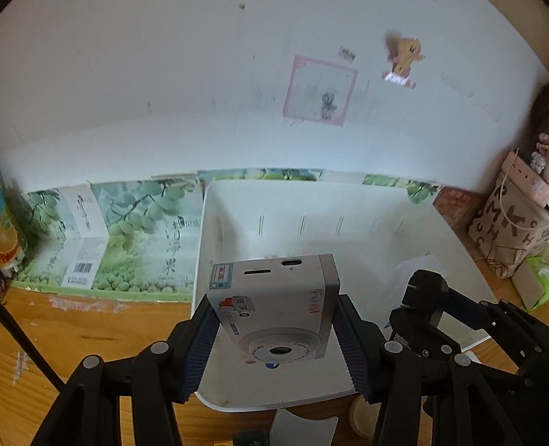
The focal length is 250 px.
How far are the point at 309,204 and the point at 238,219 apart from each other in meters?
0.10

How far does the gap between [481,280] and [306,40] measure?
0.33 m

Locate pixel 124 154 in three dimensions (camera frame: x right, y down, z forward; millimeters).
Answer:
(-175, -82, 243)

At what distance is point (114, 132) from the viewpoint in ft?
0.73

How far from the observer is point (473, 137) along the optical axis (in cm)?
28.2

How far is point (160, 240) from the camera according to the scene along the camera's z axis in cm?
32.0

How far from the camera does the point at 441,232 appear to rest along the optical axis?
284mm

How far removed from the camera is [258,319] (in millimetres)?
106

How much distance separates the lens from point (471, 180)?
1.120ft

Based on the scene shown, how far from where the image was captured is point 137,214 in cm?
30.1

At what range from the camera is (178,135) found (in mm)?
244

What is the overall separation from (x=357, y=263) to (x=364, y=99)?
0.21 metres

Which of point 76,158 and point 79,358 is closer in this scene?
point 79,358

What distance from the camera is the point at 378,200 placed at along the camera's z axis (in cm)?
33.6

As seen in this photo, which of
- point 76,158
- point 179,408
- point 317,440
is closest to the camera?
point 317,440

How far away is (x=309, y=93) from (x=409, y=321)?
23.1 centimetres

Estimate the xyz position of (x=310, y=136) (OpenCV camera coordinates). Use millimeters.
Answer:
(41, -100, 269)

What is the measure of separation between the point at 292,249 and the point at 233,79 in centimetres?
22.5

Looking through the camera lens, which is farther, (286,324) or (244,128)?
(244,128)

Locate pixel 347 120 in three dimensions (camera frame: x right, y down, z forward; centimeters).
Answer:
(8.4, -11.9, 26.0)

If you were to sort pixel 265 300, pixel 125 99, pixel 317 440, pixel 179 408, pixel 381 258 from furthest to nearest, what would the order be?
pixel 381 258, pixel 125 99, pixel 179 408, pixel 317 440, pixel 265 300

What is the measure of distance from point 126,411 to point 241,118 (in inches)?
12.68
